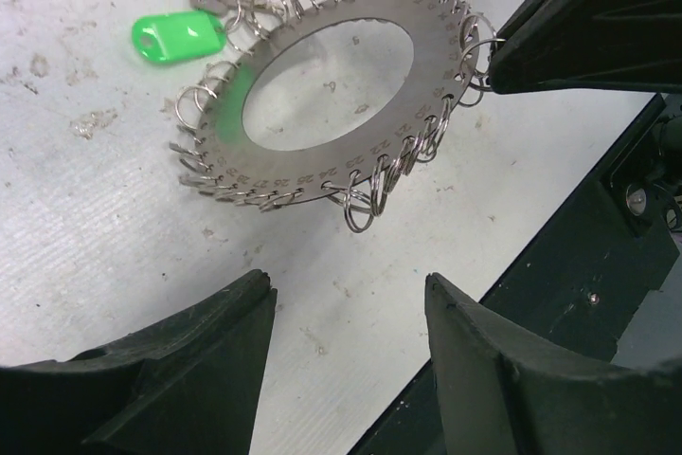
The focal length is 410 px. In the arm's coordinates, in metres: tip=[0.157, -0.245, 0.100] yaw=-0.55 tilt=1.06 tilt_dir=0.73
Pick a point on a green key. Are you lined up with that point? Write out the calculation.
Green key: at (177, 37)
Going straight down, the gripper lands at: (277, 276)
Error right in the picture: about -0.059 m
Error up in the picture: about 0.122 m
Picture right, in the arm's axes = (cos(yaw), sin(yaw)) = (cos(-0.55), sin(-0.55)) = (0.853, -0.523)
Picture up, in the arm's axes = (-sin(yaw), cos(yaw)) = (0.523, 0.853)
Move = error right * picture right + error up * picture up = -0.059 * (0.853, -0.523) + 0.122 * (0.523, 0.853) = (0.013, 0.135) m
Goal = tip + move = (0.157, -0.245) + (0.013, 0.135) = (0.170, -0.110) m
Length of the move = sqrt(0.013^2 + 0.135^2) = 0.136 m
Lined up (within 0.02 m)? 0.136 >= 0.02, so no
